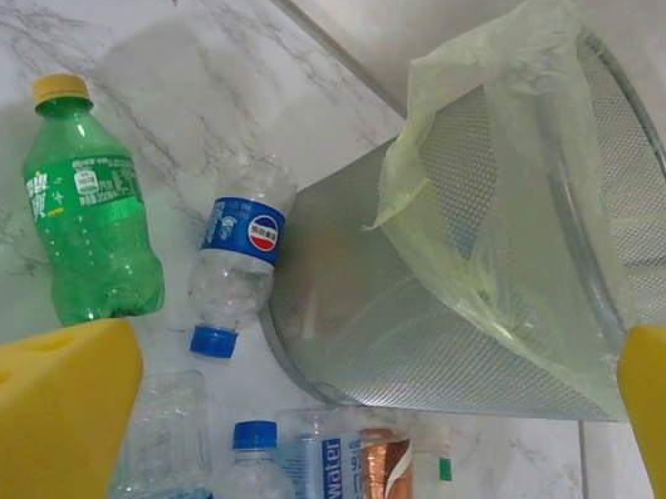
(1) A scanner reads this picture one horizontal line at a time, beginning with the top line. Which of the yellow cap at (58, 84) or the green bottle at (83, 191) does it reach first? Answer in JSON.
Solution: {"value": "the yellow cap"}
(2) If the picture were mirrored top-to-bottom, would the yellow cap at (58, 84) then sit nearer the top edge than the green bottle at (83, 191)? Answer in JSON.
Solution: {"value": "no"}
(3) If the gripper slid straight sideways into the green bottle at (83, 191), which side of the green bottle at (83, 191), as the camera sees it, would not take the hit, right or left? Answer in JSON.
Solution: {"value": "left"}
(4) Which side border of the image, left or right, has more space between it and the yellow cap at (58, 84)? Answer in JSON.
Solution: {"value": "right"}
